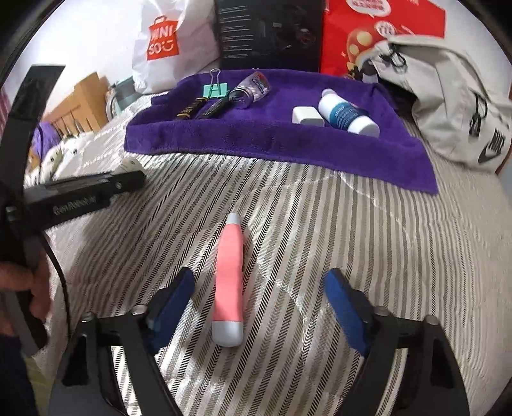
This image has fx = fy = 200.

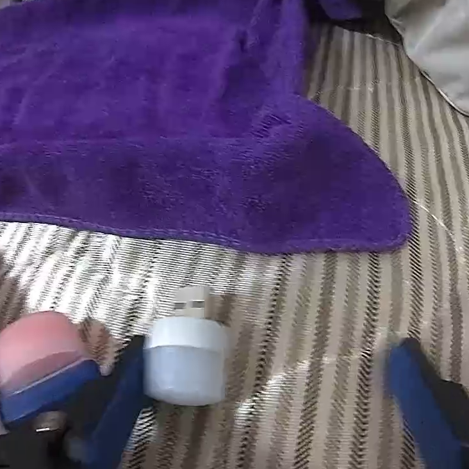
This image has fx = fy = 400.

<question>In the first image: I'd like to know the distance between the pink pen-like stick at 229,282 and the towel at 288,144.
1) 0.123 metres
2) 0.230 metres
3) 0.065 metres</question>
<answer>1</answer>
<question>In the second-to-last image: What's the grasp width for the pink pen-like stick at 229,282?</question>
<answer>0.016 metres</answer>
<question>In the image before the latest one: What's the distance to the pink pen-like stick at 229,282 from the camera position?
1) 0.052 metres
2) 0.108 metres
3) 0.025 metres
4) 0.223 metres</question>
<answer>2</answer>
